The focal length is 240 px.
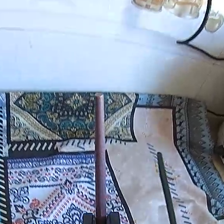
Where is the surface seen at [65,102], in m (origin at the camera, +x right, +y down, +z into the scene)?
(-0.079, -0.017, 0.412)

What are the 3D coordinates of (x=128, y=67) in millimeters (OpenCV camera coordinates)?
(30, -80, 427)

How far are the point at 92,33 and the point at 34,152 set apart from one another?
0.209 m

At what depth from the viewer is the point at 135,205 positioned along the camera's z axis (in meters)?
0.343

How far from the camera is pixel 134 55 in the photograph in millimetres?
413

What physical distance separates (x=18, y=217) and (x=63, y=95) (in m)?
0.213

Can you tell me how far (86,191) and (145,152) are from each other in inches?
5.91

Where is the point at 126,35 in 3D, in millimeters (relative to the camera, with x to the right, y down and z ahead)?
(24, -127, 383)

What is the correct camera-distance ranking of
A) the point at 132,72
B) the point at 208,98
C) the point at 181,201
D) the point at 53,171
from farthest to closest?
the point at 208,98 → the point at 132,72 → the point at 181,201 → the point at 53,171

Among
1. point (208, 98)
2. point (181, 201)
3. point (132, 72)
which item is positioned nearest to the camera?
point (181, 201)

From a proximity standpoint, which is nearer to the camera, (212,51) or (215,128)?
(212,51)

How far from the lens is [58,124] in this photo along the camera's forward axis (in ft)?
1.418

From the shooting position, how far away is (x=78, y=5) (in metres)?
0.327

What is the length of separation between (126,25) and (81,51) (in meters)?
0.083

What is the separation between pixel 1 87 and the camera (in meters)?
0.374

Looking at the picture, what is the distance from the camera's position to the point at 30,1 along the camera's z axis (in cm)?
30.2

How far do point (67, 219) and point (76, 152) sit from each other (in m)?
0.123

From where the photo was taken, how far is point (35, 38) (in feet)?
1.117

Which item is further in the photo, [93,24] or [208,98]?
[208,98]

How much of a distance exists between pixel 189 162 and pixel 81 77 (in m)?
0.269

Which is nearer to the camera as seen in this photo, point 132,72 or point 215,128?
point 132,72

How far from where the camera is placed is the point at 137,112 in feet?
1.585

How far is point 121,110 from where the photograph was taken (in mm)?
469
